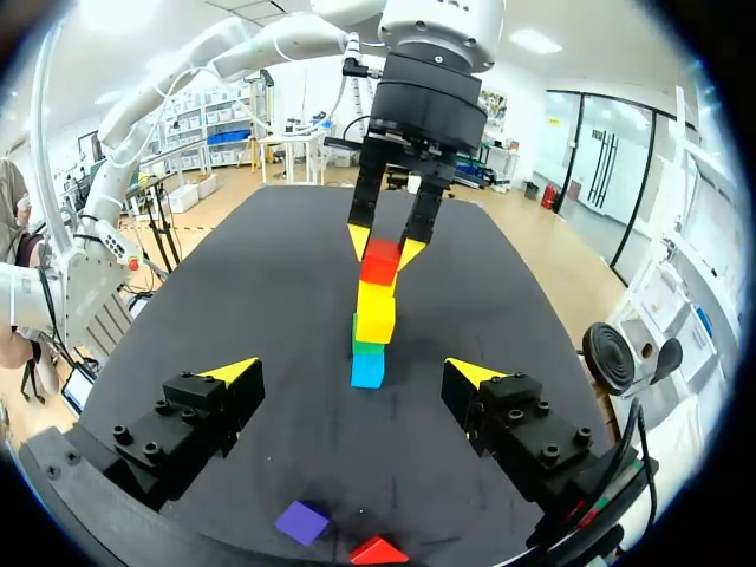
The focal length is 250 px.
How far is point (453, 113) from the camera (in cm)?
10.2
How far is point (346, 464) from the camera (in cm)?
17.2
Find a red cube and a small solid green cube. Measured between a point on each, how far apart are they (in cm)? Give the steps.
Red cube: pixel (382, 254), depth: about 21.8 cm
Small solid green cube: pixel (360, 347), depth: about 23.1 cm
Gap across the image: about 8.9 cm
Depth gap = 23.1 - 21.8 = 1.3 cm
Straight-line distance = sqrt(gap across the image^2 + depth gap^2) = sqrt(8.9^2 + 1.3^2) = 9.0 cm
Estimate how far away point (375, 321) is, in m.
0.20
